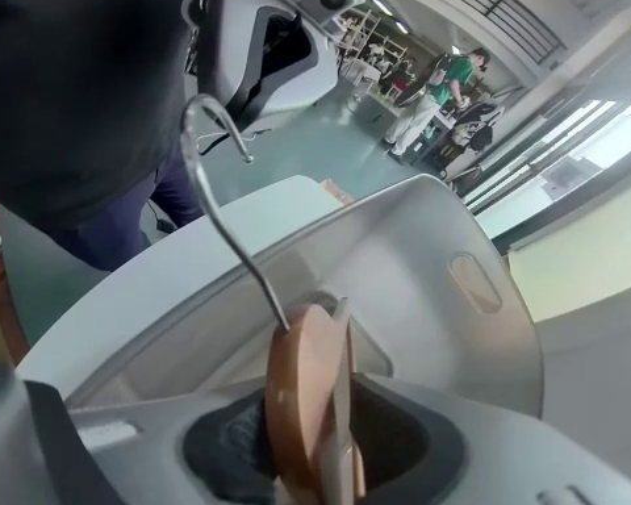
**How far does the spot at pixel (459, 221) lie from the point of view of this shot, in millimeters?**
168 millimeters.

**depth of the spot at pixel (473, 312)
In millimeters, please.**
197 millimeters.

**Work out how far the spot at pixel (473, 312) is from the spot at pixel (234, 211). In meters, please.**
0.395 meters.

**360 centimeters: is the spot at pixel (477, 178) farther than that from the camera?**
No.

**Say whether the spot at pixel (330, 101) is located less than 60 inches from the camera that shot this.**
No.

